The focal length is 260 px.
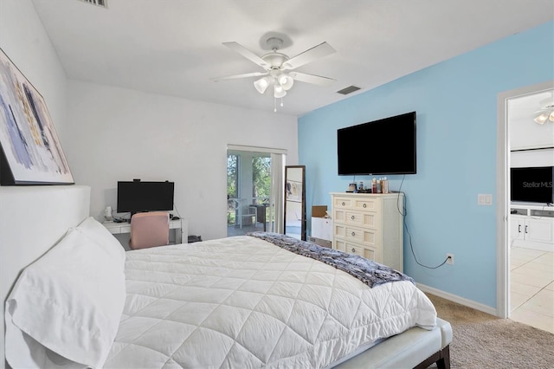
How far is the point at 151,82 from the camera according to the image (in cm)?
343

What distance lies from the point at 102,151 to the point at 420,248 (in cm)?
430

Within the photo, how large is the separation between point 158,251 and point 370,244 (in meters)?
2.35

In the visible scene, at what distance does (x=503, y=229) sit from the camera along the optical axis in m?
2.44

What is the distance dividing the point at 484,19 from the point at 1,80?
10.9 ft

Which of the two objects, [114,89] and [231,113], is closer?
[114,89]

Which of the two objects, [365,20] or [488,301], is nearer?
[365,20]

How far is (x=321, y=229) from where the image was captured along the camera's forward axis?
421 cm

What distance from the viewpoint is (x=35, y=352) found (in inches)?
29.3

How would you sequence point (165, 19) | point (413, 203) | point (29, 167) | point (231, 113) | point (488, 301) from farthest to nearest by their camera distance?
point (231, 113) → point (413, 203) → point (488, 301) → point (165, 19) → point (29, 167)

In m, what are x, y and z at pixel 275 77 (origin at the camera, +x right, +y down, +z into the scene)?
(-0.01, -1.03, 2.49)

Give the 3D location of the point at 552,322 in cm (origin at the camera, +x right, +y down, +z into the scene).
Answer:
(243, 122, 228)

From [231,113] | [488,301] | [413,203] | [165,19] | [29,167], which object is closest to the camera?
[29,167]

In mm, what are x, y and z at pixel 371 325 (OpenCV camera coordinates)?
(490, 727, 1338)

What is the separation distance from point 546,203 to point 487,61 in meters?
3.99

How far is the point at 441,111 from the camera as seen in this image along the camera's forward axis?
9.62ft

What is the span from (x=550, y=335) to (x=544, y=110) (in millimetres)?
4042

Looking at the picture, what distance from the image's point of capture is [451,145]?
9.35ft

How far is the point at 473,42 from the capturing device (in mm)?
2486

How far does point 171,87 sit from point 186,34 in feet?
4.65

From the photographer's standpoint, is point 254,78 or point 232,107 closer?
point 254,78

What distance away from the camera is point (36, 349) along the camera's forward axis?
75cm

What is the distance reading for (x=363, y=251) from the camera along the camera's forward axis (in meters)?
3.25
